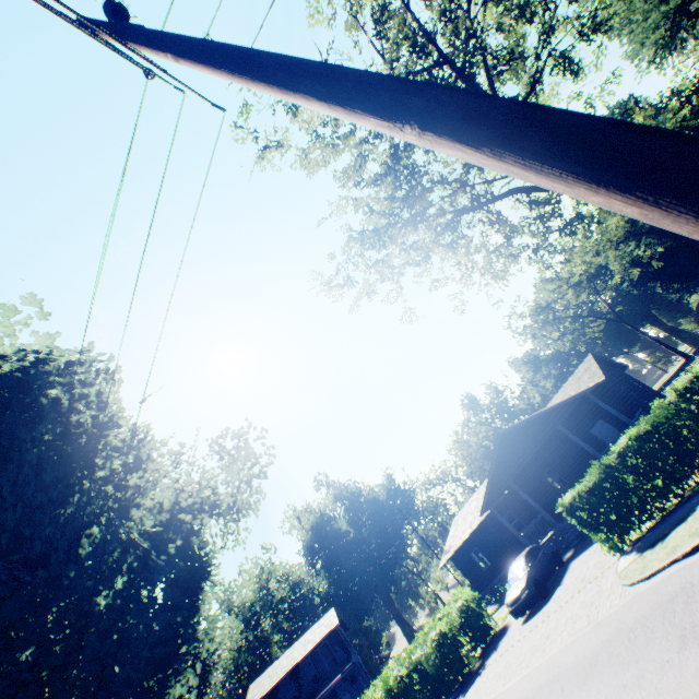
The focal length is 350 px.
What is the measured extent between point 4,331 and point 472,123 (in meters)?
13.7

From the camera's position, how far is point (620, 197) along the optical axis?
99cm

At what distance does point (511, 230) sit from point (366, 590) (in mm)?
76611

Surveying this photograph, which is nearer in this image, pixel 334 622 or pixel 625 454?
pixel 625 454

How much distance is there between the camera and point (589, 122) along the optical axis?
1.04 meters

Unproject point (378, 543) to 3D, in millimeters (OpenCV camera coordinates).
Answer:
(6387, 42780, 77125)

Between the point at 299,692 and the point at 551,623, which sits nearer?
the point at 551,623

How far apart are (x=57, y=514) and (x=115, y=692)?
28.4 ft

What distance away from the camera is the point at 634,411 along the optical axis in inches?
875

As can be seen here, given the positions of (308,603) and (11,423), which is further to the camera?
(308,603)

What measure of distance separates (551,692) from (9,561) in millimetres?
15434

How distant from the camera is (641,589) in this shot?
28.6 ft

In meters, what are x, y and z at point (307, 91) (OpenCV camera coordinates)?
(-0.22, -1.38, 1.87)

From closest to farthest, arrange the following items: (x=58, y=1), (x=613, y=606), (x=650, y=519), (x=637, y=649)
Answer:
(x=58, y=1), (x=637, y=649), (x=613, y=606), (x=650, y=519)

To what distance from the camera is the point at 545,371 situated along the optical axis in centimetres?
7644

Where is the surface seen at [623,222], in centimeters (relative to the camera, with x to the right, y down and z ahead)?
(3095, -1439, 3953)

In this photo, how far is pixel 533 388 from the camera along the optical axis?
250ft

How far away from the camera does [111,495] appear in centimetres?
1162

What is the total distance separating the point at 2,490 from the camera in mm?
9844

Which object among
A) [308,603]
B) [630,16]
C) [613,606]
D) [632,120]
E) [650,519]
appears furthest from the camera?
[308,603]

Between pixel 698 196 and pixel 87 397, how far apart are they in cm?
1407

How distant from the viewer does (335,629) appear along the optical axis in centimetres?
3744

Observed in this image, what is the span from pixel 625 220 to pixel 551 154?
5200cm
